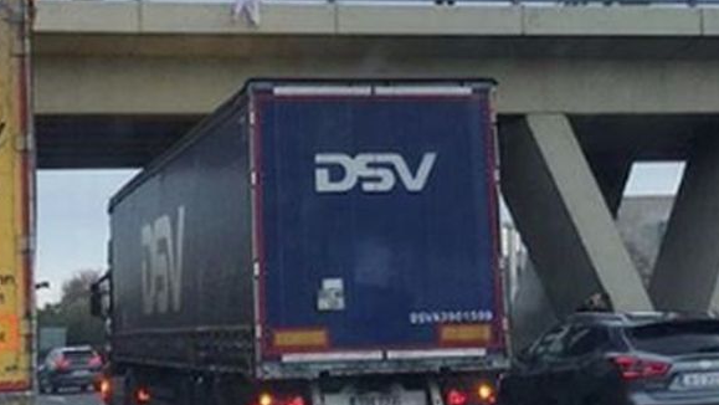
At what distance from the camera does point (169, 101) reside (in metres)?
27.3

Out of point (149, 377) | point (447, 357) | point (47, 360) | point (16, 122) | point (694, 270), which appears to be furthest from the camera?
point (47, 360)

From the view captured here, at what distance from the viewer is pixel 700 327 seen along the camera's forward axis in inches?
732

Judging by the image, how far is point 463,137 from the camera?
18.2 m

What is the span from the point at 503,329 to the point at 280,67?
34.7ft

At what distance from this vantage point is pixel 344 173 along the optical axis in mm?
17966

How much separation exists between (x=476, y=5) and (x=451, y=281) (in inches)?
409

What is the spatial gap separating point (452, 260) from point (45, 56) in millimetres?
10563

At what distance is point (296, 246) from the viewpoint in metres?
17.8

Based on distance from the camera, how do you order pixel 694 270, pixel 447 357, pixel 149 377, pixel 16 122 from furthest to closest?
pixel 694 270 → pixel 149 377 → pixel 447 357 → pixel 16 122

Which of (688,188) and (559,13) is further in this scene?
(688,188)

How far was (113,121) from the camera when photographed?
2807 centimetres

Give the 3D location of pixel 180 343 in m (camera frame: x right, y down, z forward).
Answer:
(-2.11, 1.66, 22.14)

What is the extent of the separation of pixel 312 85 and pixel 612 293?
12.7m

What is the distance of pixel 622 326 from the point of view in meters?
18.8

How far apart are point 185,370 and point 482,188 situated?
208 inches

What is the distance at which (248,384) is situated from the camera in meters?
18.3

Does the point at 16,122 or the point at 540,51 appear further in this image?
the point at 540,51

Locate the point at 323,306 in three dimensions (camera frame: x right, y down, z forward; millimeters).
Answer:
(-343, 982, 17844)

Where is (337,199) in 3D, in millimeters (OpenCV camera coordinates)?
(-214, -30, 17959)

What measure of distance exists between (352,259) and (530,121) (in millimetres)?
11461

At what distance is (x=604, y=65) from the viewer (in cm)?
2933
